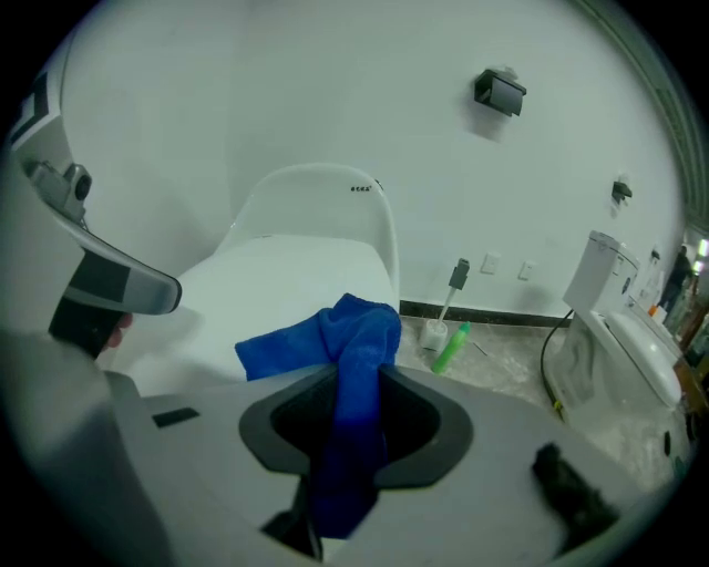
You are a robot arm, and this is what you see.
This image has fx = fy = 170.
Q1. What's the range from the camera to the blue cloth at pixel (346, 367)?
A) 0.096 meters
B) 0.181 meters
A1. A) 0.096 meters

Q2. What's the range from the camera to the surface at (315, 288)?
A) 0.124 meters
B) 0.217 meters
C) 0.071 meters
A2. B) 0.217 meters

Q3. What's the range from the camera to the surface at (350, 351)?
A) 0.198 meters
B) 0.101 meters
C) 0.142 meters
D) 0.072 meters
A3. B) 0.101 meters

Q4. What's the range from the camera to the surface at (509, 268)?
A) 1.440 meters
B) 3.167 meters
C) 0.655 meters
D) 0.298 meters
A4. C) 0.655 meters

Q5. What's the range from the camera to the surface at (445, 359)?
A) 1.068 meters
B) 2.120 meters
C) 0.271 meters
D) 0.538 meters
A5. D) 0.538 meters

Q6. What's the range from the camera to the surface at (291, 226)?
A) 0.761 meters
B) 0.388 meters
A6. B) 0.388 meters

